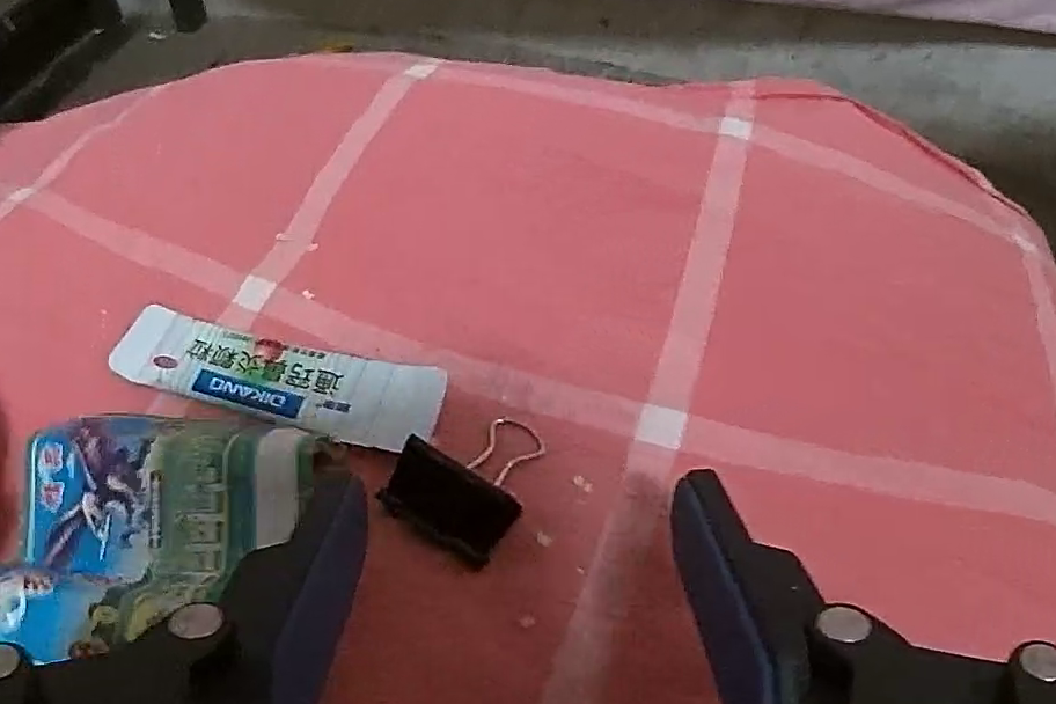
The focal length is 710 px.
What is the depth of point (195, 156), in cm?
20.4
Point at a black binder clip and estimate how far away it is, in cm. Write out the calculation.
Location: (453, 514)
Opposite edges: (409, 439), (521, 510)
Size in pixels = sqrt((521 - 409)^2 + (510 - 439)^2) = 133 px
Real size ≈ 2.5 cm
Distance = focal length * real size / size in pixels = 710 * 2.5 / 133 = 13.3 cm
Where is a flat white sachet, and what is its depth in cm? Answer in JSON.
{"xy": [285, 383], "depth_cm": 15.0}
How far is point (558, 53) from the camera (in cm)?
107.1
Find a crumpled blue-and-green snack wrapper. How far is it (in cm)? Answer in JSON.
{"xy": [146, 514], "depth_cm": 11.0}
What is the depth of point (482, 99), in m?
0.21
